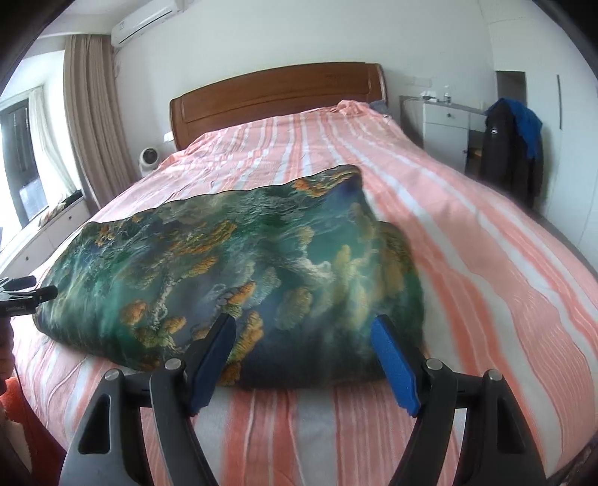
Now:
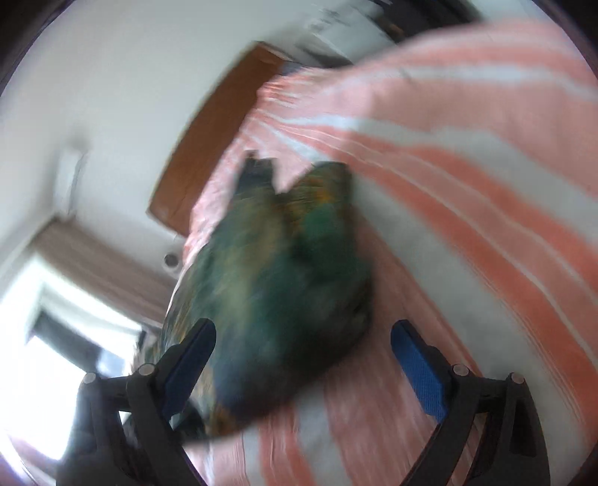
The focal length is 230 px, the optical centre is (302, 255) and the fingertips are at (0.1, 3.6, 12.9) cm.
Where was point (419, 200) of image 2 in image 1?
[452, 312]
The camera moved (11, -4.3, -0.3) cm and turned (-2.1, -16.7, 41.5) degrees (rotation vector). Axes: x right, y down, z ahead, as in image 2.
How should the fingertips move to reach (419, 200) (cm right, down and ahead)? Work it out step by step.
Same point in image 1: (452, 312)
Lens distortion: too large to triangulate
Depth: about 14.1 cm
Right of the camera: about 8.1 cm
Down from the camera: about -3.8 cm
From the fingertips = (right, down, depth) - fingertips = (8.1, -3.8, 14.1) - (0.1, 3.6, 12.9) = (8.0, -7.4, 1.2) cm
If I closed now, would that point be between the fingertips? no
